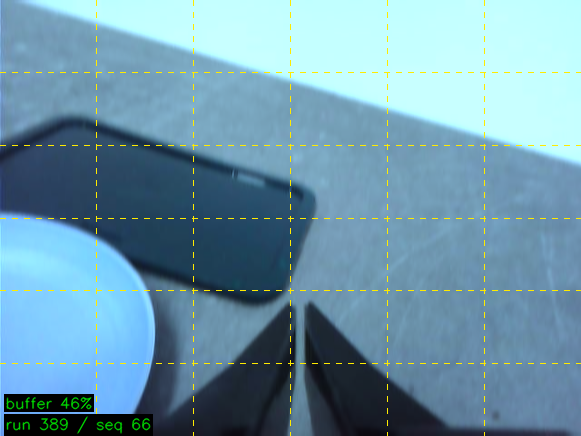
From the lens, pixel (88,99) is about 18.7in away.
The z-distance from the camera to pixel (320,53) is 26.8in.
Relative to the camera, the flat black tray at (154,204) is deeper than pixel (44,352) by 4.5in.
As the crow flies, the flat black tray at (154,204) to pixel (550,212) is 18.1in.
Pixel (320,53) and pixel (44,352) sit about 23.6in from each other.
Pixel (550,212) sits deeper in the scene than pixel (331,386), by 16.9in.
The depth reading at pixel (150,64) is 24.4in.
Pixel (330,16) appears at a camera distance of 25.5in.
